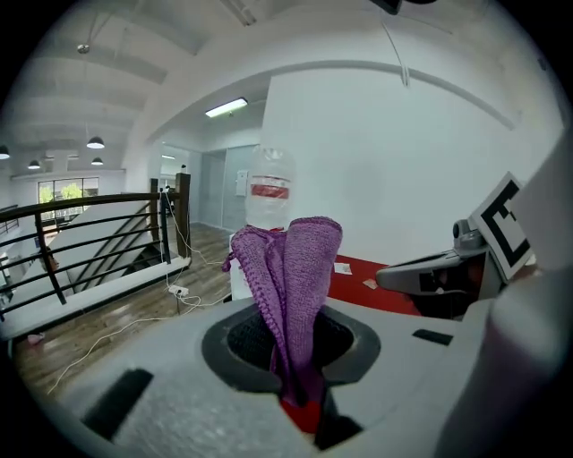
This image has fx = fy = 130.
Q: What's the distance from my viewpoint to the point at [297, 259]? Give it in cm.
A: 8.1 centimetres.
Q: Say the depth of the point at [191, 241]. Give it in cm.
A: 258.3 centimetres.
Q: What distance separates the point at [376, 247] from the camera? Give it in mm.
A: 737 millimetres.
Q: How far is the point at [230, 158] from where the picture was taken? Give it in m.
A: 3.304 metres.
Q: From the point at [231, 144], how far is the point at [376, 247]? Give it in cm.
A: 386.7 centimetres.
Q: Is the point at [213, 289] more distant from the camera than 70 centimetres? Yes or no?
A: Yes.
